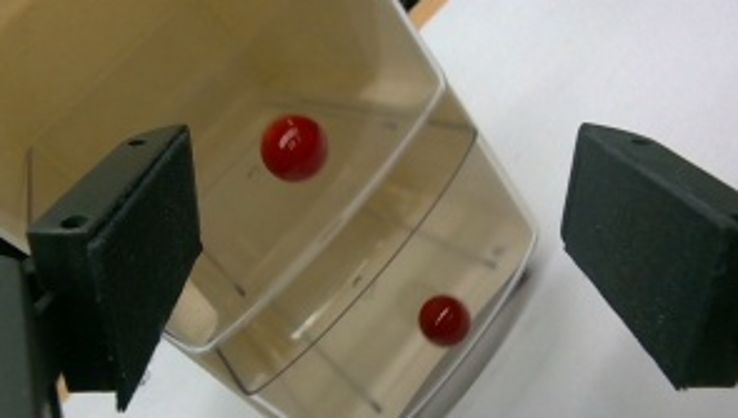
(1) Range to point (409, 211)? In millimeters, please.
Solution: Looks like 295 millimeters.
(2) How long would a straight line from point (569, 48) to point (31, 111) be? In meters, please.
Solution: 0.310 meters or so.
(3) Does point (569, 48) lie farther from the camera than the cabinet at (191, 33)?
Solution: yes
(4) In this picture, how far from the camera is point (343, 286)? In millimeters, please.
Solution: Estimated at 286 millimeters.
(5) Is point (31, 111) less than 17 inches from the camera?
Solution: yes
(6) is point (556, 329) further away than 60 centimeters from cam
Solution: no
